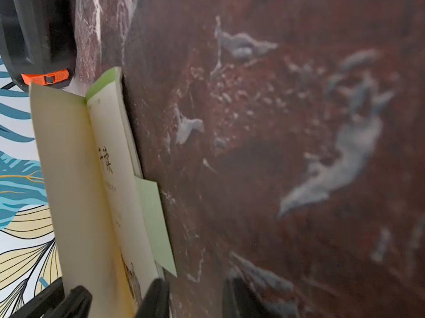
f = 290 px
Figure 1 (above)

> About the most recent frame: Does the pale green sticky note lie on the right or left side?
Left
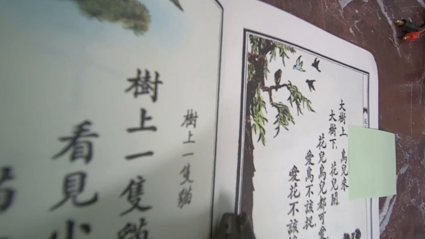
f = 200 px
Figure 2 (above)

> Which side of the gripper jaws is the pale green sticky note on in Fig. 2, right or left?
Right
